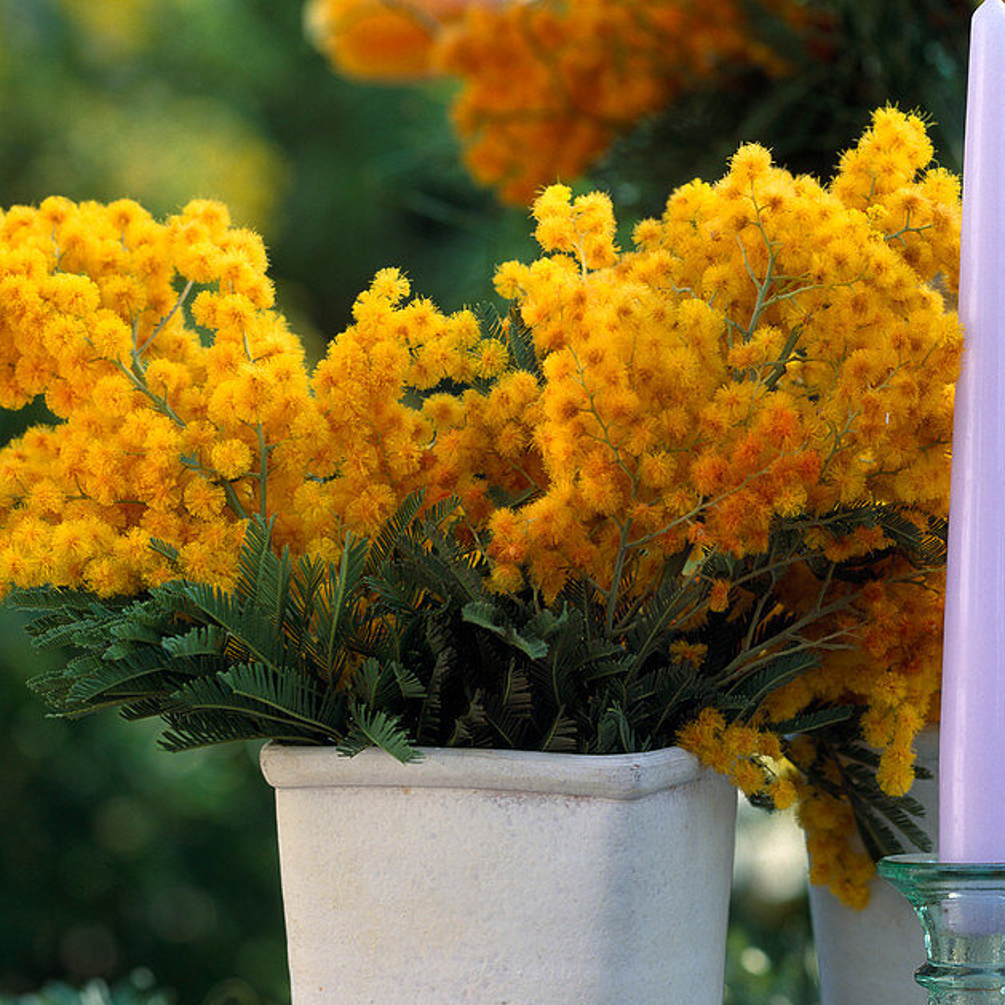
1. Need the pot rim at (484, 772)'s length.
Around 122 millimetres, longest side.
2. At what distance from the camera does the pale pink candle at (988, 473) appear?
Depth: 727 millimetres.
